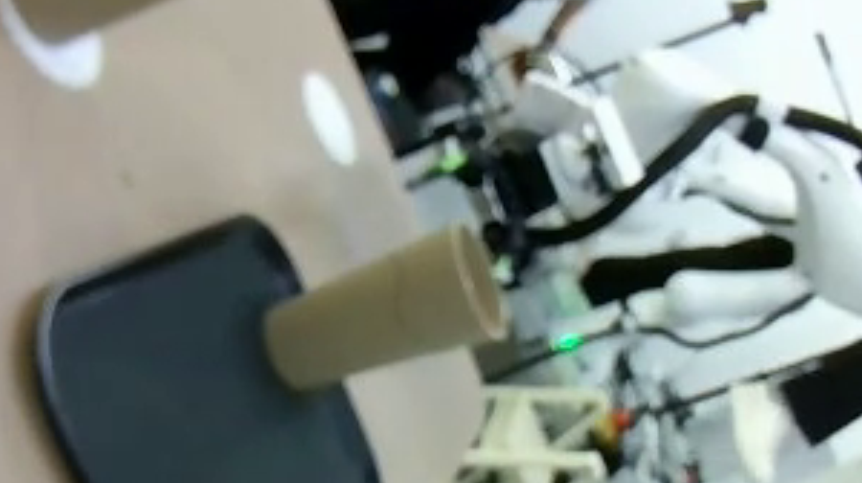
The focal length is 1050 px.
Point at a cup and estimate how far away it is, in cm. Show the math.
Pixel: (432, 297)
Edge pixels: (366, 266), (397, 361)
Span in the image = sqrt((397 - 366)**2 + (361 - 266)**2) = 100 px
Physical span ~ 6.9 cm
Depth = focal length * physical span / span in the image = 1050 * 6.9 / 100 = 72.5 cm
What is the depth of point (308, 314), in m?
0.730
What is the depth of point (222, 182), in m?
0.773
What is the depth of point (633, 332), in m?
2.443
